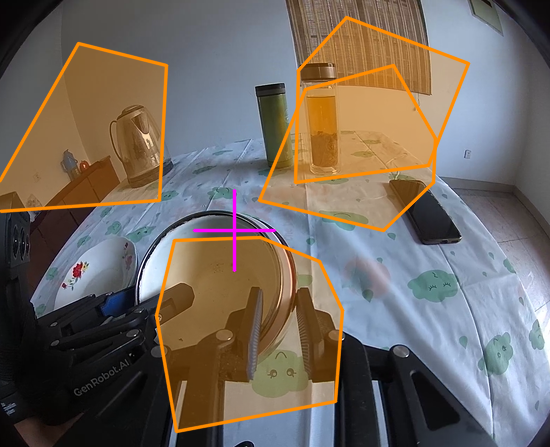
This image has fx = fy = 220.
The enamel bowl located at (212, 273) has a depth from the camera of 6.9 inches.
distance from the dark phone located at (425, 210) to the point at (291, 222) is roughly 8.3 inches
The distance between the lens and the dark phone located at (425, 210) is 10.7 inches.
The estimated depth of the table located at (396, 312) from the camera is 6.7 inches.
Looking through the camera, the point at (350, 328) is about 6.6 inches away.
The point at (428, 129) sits 57.0 inches from the camera.
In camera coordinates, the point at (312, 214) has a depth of 11.9 inches.
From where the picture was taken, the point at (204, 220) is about 6.5 inches away.
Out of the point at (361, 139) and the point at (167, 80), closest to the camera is the point at (361, 139).
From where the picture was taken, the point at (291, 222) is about 11.9 inches away.
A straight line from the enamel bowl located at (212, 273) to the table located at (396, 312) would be 7.0 inches long.
